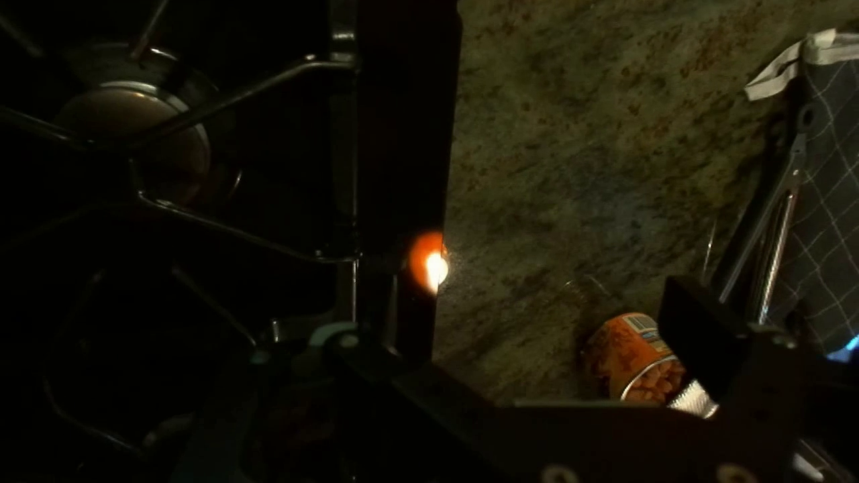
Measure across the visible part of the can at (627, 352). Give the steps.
Physical span ≈ 5.8 cm
Opposite edges: (604, 322), (644, 374)
Span in pixels = √((644 − 604)² + (374 − 322)²) = 66 px
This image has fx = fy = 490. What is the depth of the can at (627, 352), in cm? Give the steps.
Depth = focal length × physical span ÷ span in pixels = 490 × 5.8 ÷ 66 = 43.1 cm
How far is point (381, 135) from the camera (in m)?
0.300
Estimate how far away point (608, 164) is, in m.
0.368
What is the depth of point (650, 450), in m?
0.085
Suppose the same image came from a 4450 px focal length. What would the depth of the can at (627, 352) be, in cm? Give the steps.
Depth = focal length × physical span ÷ span in pixels = 4450 × 5.8 ÷ 66 = 391.1 cm
